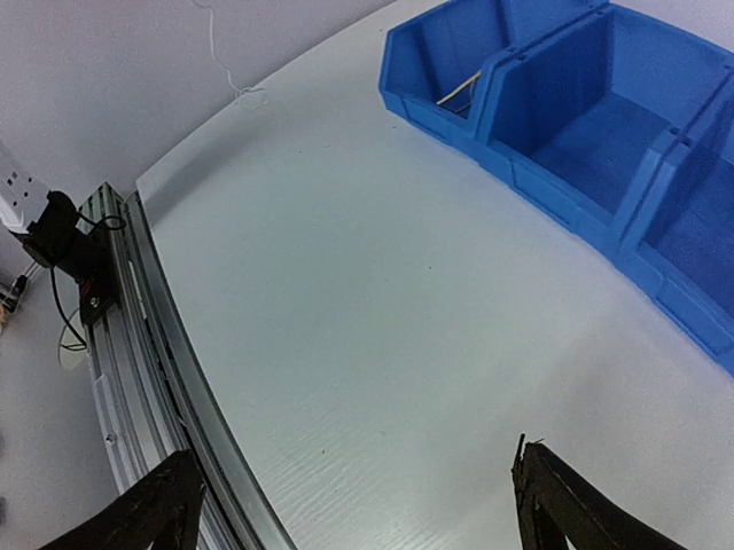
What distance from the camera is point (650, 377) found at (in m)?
0.226

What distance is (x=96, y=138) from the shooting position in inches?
21.28

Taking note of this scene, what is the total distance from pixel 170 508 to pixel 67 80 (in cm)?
66.8

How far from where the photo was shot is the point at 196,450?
0.313 metres

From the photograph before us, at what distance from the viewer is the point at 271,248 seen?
1.348 ft

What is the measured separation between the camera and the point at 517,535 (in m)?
0.209

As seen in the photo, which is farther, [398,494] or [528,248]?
[528,248]

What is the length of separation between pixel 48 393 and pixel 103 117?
44.5cm

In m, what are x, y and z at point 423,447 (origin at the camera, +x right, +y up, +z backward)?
(0.046, -0.123, -0.262)

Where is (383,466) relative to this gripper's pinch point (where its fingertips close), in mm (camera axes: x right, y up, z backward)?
(19, -87, -171)

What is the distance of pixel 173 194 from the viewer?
54.2cm

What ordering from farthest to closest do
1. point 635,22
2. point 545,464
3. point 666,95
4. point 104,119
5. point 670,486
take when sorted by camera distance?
point 104,119, point 666,95, point 635,22, point 670,486, point 545,464

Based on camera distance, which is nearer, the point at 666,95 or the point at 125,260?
the point at 666,95

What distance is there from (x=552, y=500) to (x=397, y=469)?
21.0 centimetres

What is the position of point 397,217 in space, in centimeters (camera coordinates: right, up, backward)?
(3.7, 5.7, -37.6)

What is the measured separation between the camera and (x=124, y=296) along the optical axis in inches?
17.32

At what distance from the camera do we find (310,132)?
1.631 ft

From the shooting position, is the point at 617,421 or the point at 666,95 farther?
the point at 666,95

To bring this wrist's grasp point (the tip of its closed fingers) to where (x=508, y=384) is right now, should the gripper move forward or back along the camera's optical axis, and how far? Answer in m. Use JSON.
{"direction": "forward", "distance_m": 0.171}

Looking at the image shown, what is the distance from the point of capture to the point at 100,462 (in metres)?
0.333

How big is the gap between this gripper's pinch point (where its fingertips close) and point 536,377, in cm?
21.2

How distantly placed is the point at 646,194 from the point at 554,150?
6.43 inches

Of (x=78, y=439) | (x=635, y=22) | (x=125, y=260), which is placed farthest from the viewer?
(x=125, y=260)

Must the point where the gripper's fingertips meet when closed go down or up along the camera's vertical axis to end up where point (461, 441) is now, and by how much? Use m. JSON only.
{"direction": "down", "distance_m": 0.065}

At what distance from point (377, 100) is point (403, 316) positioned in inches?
12.40

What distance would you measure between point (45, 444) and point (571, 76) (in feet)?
2.481

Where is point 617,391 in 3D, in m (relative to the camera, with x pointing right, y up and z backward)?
(0.185, -0.083, -0.232)
